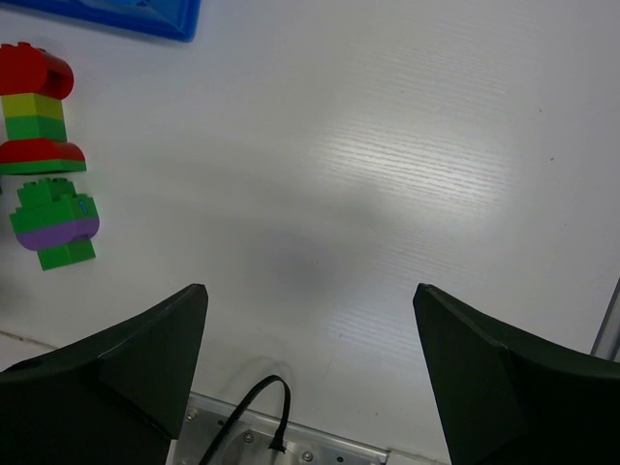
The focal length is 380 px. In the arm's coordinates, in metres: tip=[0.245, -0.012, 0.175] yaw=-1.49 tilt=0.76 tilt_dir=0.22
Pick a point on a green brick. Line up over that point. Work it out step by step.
Green brick: at (22, 128)
Spot straight below the gripper: (341, 238)
Error right in the picture: about -0.274 m
Error up in the picture: about 0.099 m
Picture right, in the arm's axes = (cos(yaw), sin(yaw)) = (cos(-1.49), sin(-1.49)) = (0.081, -0.997)
Picture up, in the arm's axes = (-sin(yaw), cos(yaw)) = (0.997, 0.081)
Move = error right * picture right + error up * picture up = -0.274 * (0.081, -0.997) + 0.099 * (0.997, 0.081) = (0.077, 0.281) m
Target = tip + move = (0.245, -0.012) + (0.077, 0.281) = (0.322, 0.269) m
Distance to move = sqrt(0.077^2 + 0.281^2) = 0.291 m
Lined up before the move (within 0.02 m)? 0.291 >= 0.02, so no
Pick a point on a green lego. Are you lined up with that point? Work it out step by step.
Green lego: at (40, 193)
Spot straight below the gripper: (341, 238)
Error right in the picture: about -0.264 m
Error up in the picture: about 0.042 m
Picture right, in the arm's axes = (cos(yaw), sin(yaw)) = (cos(-1.49), sin(-1.49)) = (0.081, -0.997)
Picture up, in the arm's axes = (-sin(yaw), cos(yaw)) = (0.997, 0.081)
Move = error right * picture right + error up * picture up = -0.264 * (0.081, -0.997) + 0.042 * (0.997, 0.081) = (0.020, 0.267) m
Target = tip + move = (0.245, -0.012) + (0.020, 0.267) = (0.265, 0.255) m
Distance to move = sqrt(0.020^2 + 0.267^2) = 0.268 m
Lined up (within 0.02 m)? 0.268 >= 0.02, so no
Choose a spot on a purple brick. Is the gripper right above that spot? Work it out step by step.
Purple brick: at (76, 230)
Spot straight below the gripper: (341, 238)
Error right in the picture: about -0.235 m
Error up in the picture: about 0.010 m
Picture right, in the arm's axes = (cos(yaw), sin(yaw)) = (cos(-1.49), sin(-1.49)) = (0.081, -0.997)
Picture up, in the arm's axes = (-sin(yaw), cos(yaw)) = (0.997, 0.081)
Move = error right * picture right + error up * picture up = -0.235 * (0.081, -0.997) + 0.010 * (0.997, 0.081) = (-0.009, 0.235) m
Target = tip + move = (0.245, -0.012) + (-0.009, 0.235) = (0.236, 0.223) m
Distance to move = sqrt((-0.009)^2 + 0.235^2) = 0.235 m
Lined up (within 0.02 m)? 0.235 >= 0.02, so no
